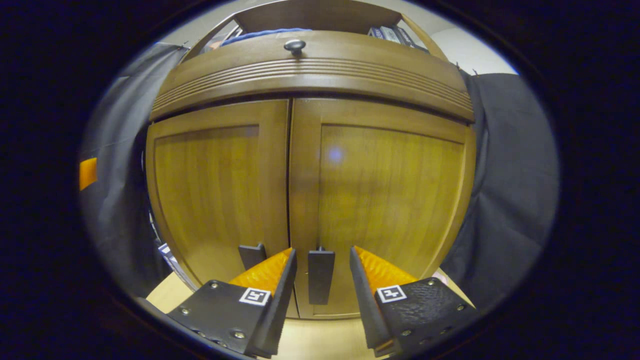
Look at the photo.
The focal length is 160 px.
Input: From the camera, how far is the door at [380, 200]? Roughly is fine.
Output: That's 0.16 m.
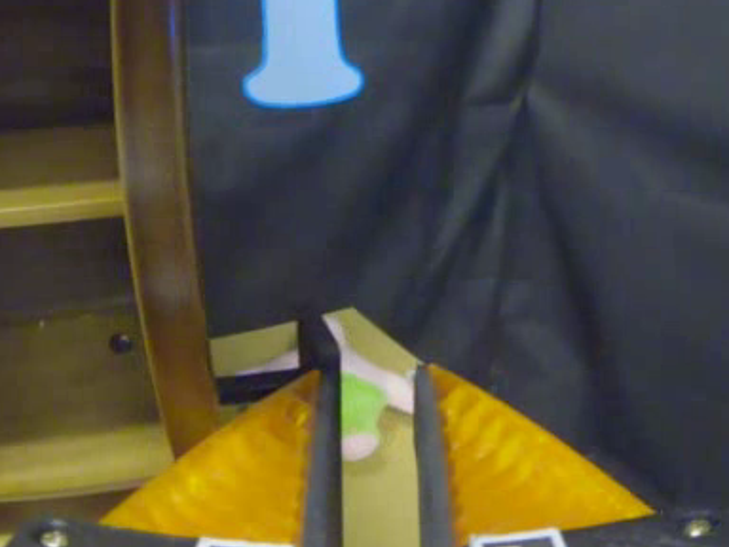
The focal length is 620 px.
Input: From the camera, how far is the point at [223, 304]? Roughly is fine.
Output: That's 0.88 m.
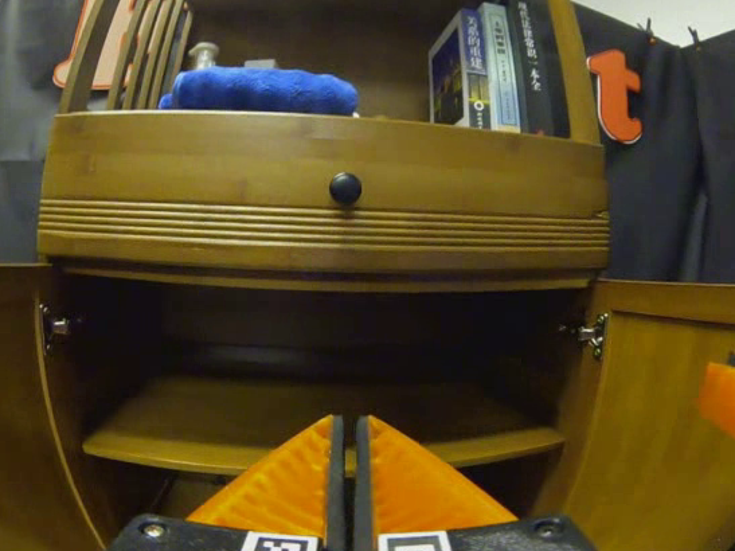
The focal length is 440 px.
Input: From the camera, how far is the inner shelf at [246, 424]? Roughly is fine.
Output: That's 0.46 m.
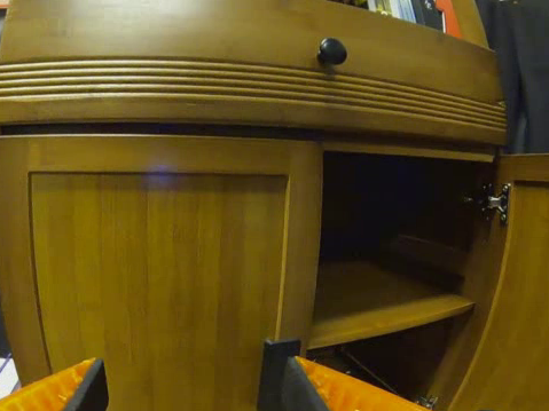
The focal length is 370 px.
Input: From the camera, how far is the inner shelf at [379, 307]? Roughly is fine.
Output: That's 0.40 m.
